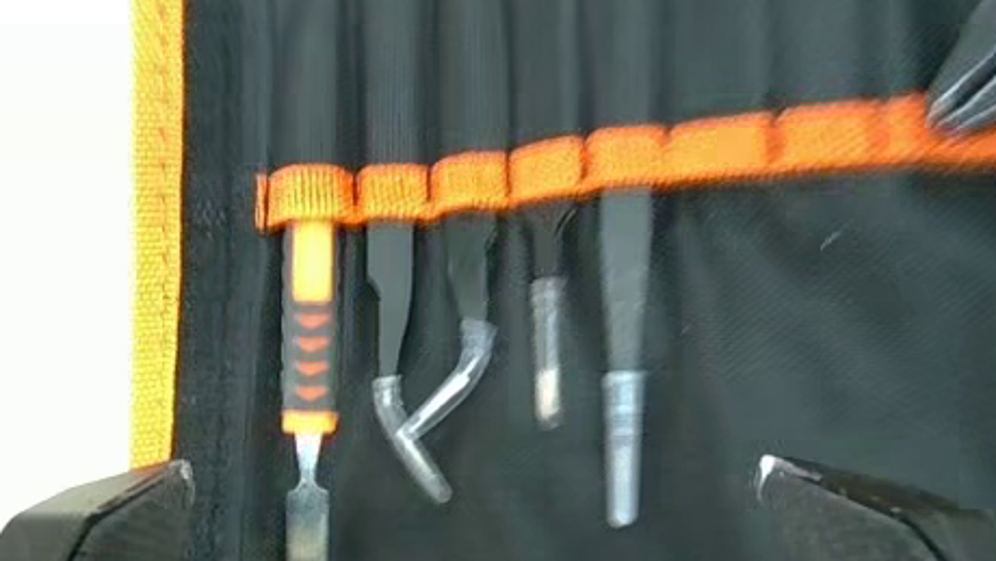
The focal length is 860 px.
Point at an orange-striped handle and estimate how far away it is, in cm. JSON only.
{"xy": [310, 243], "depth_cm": 16.0}
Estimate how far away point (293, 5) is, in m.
0.168
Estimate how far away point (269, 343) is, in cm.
16.3
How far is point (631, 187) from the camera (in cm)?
15.0
